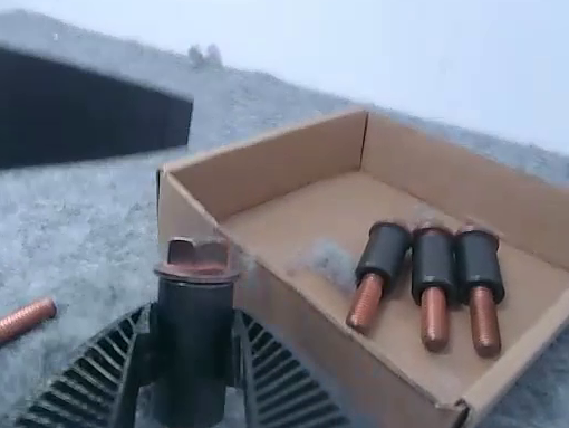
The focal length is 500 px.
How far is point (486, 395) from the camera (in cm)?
13.5
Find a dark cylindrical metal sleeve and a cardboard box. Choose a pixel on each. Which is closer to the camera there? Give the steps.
Dark cylindrical metal sleeve: at (388, 238), depth ≈ 23.0 cm
Cardboard box: at (280, 191), depth ≈ 28.0 cm
Depths: 23.0 < 28.0
Closer: dark cylindrical metal sleeve
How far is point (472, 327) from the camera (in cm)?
20.0
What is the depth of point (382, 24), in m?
0.391
